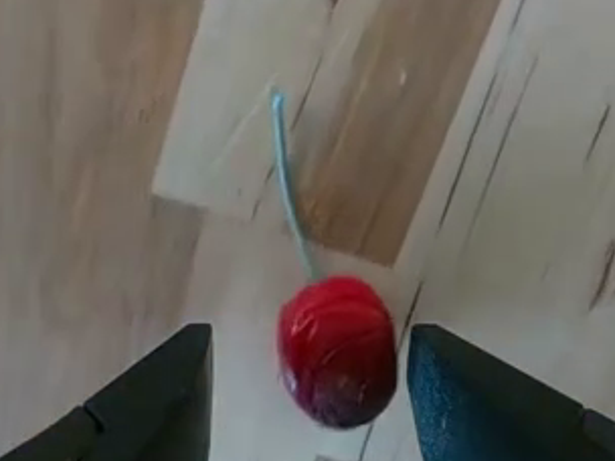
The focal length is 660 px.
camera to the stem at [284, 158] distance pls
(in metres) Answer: approx. 0.109 m
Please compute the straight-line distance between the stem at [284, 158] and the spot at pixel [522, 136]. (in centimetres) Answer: approx. 4.0 cm
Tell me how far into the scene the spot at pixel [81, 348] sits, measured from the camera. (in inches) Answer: approx. 4.5 in
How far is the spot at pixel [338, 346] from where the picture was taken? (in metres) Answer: approx. 0.103 m
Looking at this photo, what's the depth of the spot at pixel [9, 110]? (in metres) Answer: approx. 0.104 m
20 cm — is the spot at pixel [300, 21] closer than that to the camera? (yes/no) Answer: yes
